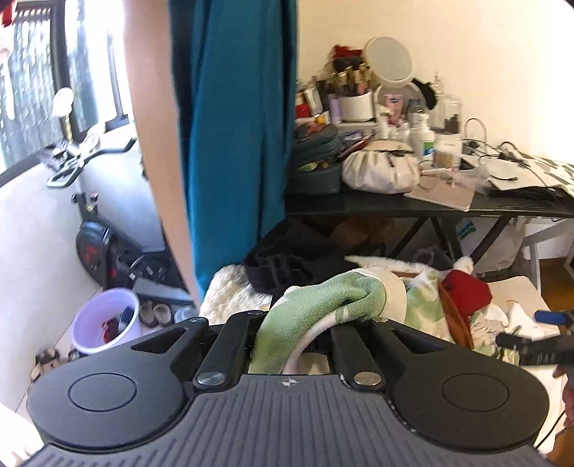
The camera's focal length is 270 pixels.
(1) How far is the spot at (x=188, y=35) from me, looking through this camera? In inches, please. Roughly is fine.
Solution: 12
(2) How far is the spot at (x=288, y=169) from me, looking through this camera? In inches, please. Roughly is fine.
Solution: 26
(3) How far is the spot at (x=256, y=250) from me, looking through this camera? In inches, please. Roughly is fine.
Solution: 23
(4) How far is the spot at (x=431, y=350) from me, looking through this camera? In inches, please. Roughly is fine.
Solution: 3
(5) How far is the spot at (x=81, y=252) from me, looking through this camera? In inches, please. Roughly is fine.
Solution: 49
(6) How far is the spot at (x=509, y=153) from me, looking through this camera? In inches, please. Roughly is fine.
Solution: 32
